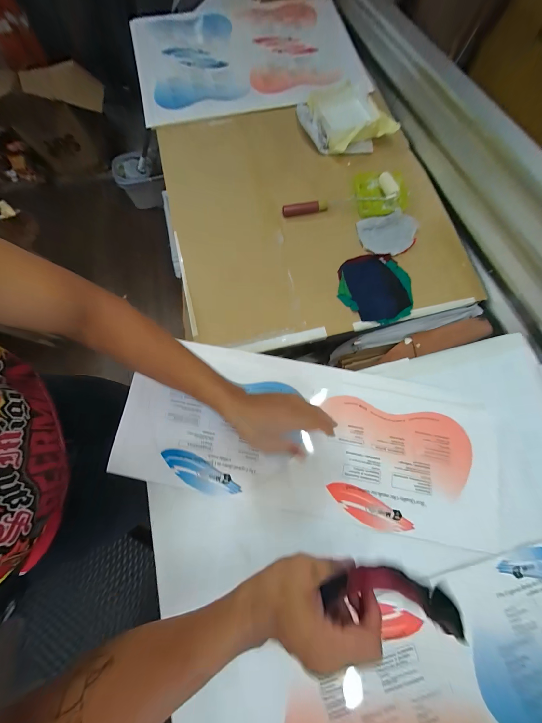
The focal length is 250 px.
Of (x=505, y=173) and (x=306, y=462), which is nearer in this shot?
(x=306, y=462)

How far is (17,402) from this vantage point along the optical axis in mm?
260

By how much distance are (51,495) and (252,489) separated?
0.940 feet

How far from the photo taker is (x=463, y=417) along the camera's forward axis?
48.2cm

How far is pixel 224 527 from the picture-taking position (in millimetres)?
428

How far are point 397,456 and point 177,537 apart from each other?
16.52 inches

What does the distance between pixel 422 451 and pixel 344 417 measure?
0.157m

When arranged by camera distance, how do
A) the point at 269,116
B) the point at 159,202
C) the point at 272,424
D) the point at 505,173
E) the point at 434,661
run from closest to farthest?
the point at 272,424 < the point at 434,661 < the point at 505,173 < the point at 269,116 < the point at 159,202

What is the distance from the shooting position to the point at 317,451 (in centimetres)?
46.3

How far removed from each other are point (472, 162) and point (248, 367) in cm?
72.4

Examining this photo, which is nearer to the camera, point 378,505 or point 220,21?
point 378,505

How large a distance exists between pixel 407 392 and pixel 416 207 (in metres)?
0.485

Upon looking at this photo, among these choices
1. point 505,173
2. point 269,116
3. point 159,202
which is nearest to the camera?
point 505,173

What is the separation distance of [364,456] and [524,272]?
57.9 cm

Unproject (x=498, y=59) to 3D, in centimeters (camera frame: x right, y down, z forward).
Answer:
(67.5, -89.5, 72.9)

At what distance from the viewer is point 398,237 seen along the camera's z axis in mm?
628

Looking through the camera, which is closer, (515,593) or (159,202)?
(515,593)

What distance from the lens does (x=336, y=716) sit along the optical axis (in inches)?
14.45

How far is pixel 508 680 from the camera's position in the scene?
0.377 metres

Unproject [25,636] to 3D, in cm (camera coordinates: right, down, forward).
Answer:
(-64.0, 71.6, 64.0)

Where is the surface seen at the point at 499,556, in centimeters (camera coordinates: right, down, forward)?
(39.4, 33.7, 42.5)

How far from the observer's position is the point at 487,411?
19.11 inches

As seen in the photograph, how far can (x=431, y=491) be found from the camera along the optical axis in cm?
44.6
